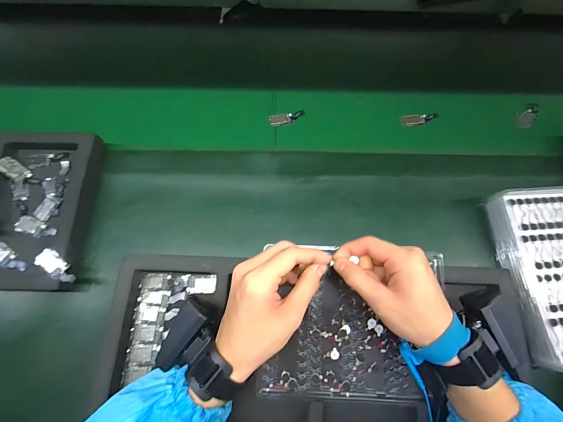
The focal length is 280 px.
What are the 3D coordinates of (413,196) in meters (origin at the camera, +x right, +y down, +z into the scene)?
(0.200, -0.021, 0.418)

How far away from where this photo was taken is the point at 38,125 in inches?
22.44

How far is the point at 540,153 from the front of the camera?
17.03 inches

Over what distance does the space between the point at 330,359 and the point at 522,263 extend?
0.886 feet

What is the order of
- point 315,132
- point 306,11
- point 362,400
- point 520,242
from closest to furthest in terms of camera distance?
point 362,400
point 520,242
point 315,132
point 306,11

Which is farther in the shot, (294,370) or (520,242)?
(520,242)

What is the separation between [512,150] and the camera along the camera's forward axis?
43.9 cm

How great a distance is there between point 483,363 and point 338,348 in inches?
5.38

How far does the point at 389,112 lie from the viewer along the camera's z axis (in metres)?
0.48

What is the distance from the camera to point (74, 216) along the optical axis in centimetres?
36.5

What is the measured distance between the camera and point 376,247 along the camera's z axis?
0.27 metres

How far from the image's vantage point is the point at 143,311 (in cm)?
34.6

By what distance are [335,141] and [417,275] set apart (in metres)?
0.27

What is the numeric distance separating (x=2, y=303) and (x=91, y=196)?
0.19 meters

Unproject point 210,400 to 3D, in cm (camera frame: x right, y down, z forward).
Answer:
(-6.1, 16.4, 23.7)

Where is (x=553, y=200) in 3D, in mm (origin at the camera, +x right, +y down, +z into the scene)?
(367, -14, 371)

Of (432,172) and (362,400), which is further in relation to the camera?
(432,172)

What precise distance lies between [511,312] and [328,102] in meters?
0.40

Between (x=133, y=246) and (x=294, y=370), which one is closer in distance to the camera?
(x=294, y=370)

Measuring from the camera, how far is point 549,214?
0.37 meters

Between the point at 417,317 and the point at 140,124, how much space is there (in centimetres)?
57.2

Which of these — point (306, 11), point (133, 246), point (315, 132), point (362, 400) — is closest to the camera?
point (362, 400)

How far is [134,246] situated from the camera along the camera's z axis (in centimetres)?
41.4
